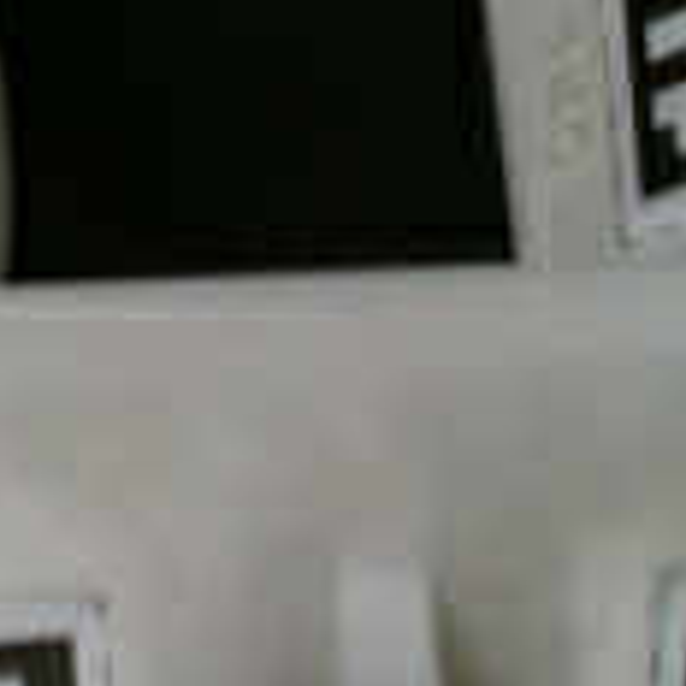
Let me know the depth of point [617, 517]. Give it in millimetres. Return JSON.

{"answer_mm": 75}

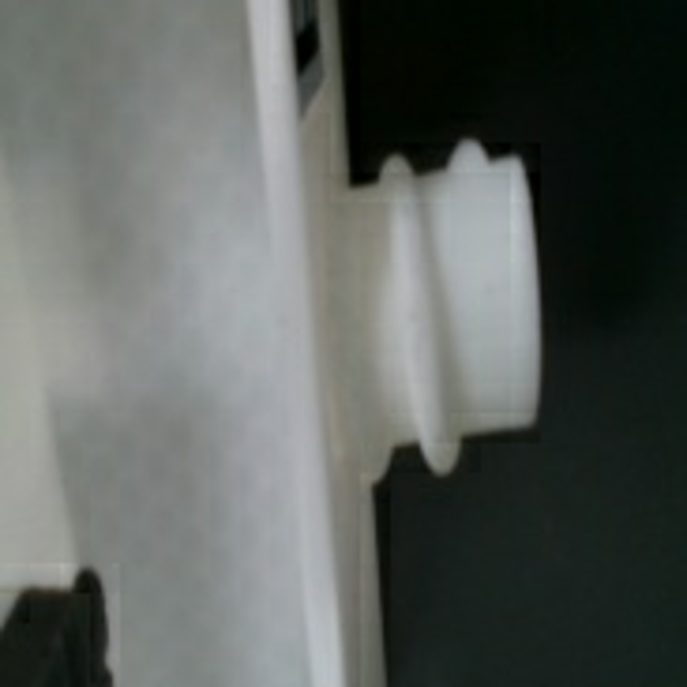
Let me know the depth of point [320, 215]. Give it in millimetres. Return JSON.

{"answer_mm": 73}

